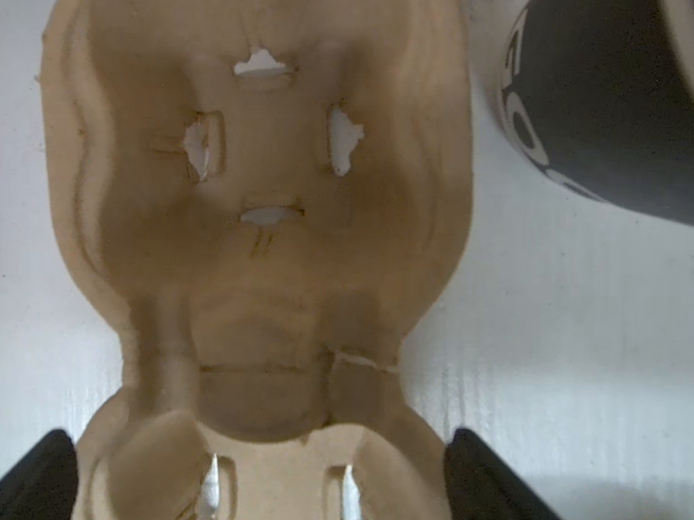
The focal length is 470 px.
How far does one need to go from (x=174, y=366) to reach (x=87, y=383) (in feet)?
0.209

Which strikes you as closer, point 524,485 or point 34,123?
point 524,485

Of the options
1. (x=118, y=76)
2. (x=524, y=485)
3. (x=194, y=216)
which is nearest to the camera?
(x=524, y=485)

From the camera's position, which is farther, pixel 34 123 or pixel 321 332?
pixel 34 123

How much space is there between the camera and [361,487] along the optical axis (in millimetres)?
159

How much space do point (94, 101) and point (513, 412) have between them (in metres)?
0.150

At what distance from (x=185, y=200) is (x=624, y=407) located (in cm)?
14.5

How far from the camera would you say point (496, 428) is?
16.5 centimetres

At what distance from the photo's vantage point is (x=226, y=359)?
0.117 metres

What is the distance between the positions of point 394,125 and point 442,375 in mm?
82

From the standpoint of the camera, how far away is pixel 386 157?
119 millimetres

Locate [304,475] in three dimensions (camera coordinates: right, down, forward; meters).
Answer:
(-0.016, 0.065, 0.165)

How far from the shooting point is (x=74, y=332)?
0.520 ft

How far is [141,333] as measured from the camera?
0.118 m

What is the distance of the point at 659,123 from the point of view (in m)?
0.071

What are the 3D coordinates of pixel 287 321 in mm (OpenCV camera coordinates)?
(-15, 14, 116)

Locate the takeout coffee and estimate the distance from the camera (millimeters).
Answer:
[645,94], 71 millimeters

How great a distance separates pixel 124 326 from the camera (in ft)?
0.378
